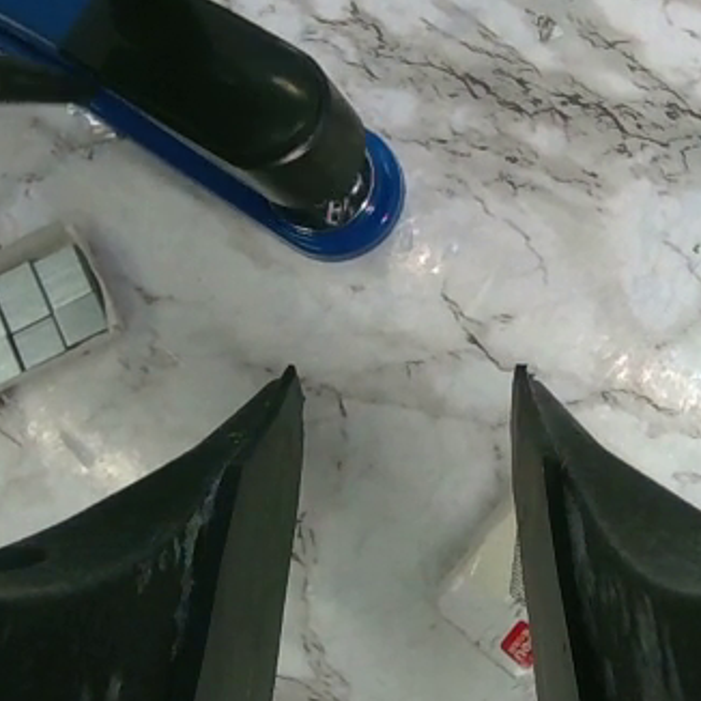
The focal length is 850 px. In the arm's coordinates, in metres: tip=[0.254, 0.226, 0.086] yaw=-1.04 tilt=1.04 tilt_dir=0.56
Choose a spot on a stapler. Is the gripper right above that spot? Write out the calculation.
Stapler: pixel (188, 78)
Spot straight below the gripper: (432, 414)
Offset right in the image ≈ -0.045 m
Offset up in the image ≈ 0.066 m
Image right, in the arm's axes = (cos(yaw), sin(yaw)) = (cos(-1.04), sin(-1.04)) = (0.506, -0.862)
Image up, in the arm's axes = (-sin(yaw), cos(yaw)) = (0.862, 0.506)
Move = offset right × image right + offset up × image up = -0.045 × (0.506, -0.862) + 0.066 × (0.862, 0.506) = (0.034, 0.072) m
Goal = tip + move = (0.254, 0.226) + (0.034, 0.072) = (0.288, 0.298) m
Distance to move = √(0.034² + 0.072²) = 0.080 m
Lined up (within 0.02 m)? 0.080 ≥ 0.02, so no
